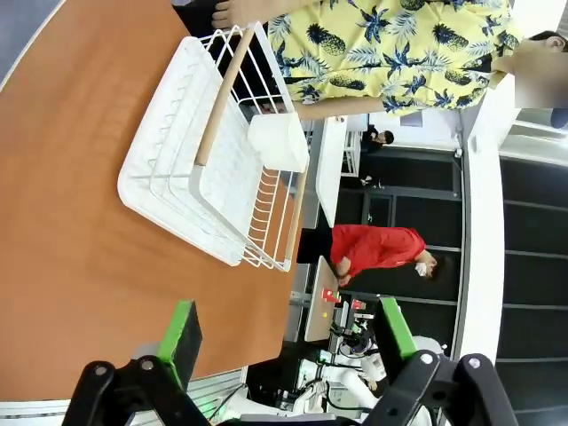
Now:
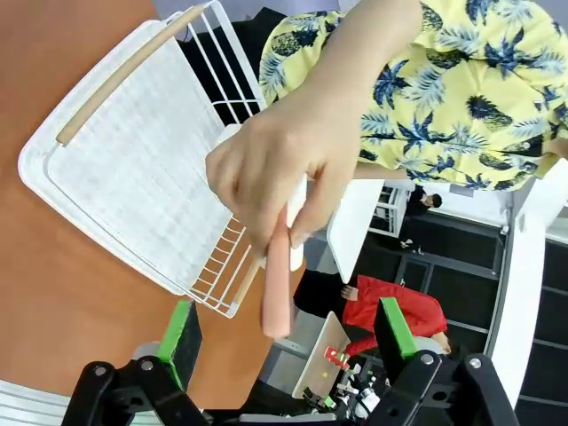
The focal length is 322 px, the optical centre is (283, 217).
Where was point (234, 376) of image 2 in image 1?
[272, 327]
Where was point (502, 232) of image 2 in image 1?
[457, 155]
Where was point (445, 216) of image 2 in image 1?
[400, 148]
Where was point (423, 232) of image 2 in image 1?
[381, 167]
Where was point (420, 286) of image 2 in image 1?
[387, 218]
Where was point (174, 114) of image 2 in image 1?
hidden
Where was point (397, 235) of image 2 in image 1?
[357, 174]
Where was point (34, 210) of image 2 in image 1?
[133, 226]
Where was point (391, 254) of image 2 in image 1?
[354, 192]
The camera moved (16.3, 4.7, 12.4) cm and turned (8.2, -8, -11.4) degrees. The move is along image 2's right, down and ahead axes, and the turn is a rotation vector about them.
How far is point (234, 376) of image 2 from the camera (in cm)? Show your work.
Same point in image 1: (272, 327)
Lens distortion: too large to triangulate
Depth ≈ 88.5 cm
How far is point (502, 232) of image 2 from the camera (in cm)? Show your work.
Same point in image 1: (457, 155)
Lens distortion: too large to triangulate
Depth ≈ 448.6 cm
